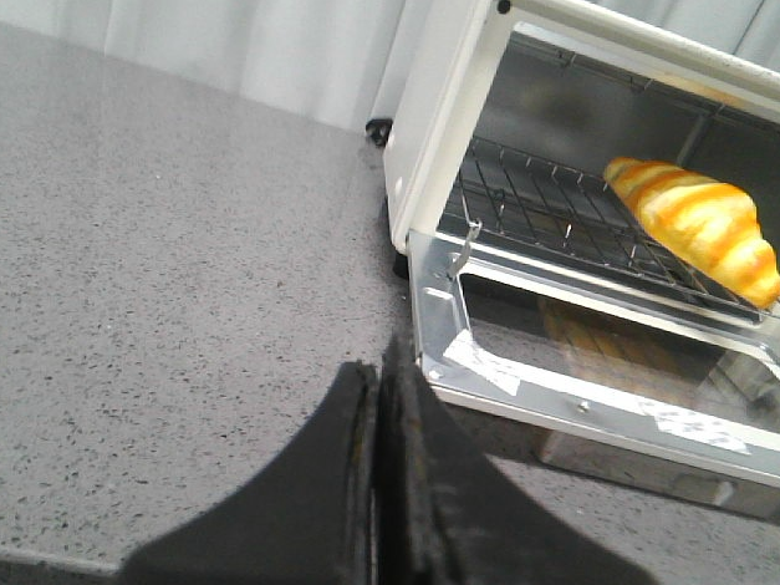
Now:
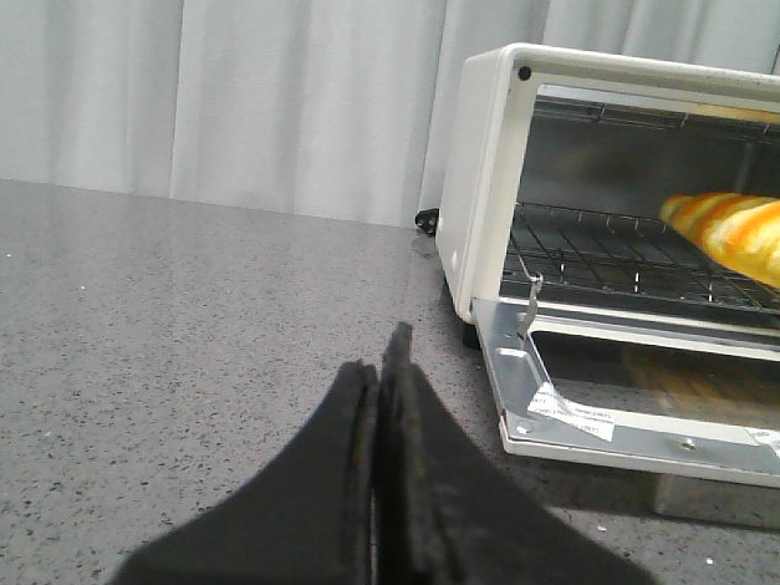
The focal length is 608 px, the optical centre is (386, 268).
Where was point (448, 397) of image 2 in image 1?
[369, 325]
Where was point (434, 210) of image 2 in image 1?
[387, 121]
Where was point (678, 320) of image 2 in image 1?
[598, 280]
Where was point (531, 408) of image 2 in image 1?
[447, 354]
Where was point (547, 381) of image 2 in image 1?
[467, 328]
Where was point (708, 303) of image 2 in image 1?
[628, 271]
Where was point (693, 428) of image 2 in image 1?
[590, 392]
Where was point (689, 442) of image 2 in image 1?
[584, 405]
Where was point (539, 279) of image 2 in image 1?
[478, 225]
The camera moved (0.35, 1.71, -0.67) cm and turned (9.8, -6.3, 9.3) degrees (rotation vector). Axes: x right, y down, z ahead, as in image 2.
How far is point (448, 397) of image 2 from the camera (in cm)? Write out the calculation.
Same point in image 1: (369, 325)
Lens distortion: small
With the camera's turn undone = (369, 325) rotated by (-9.8, 6.3, -9.3) degrees = (455, 429)
Parallax in y = 429 - 397 = 32 px
Pixels from centre = 429 - 268 = 161 px
Depth = (focal length * move down - pixels from centre * move ahead) / parallax = (608 * 1.71 - 161 * (-0.67)) / 32 = (1039.68 - (-107.87)) / 32 = 1147.55 / 32 = 35.9 cm
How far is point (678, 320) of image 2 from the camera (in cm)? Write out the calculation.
Same point in image 1: (598, 280)
Lens distortion: small
With the camera's turn undone = (598, 280) rotated by (-9.8, 6.3, -9.3) degrees = (687, 346)
Parallax in y = 346 - 320 = 26 px
Pixels from centre = 346 - 268 = 78 px
Depth = (focal length * move down - pixels from centre * move ahead) / parallax = (608 * 1.71 - 78 * (-0.67)) / 26 = (1039.68 - (-52.26)) / 26 = 1091.94 / 26 = 42.0 cm
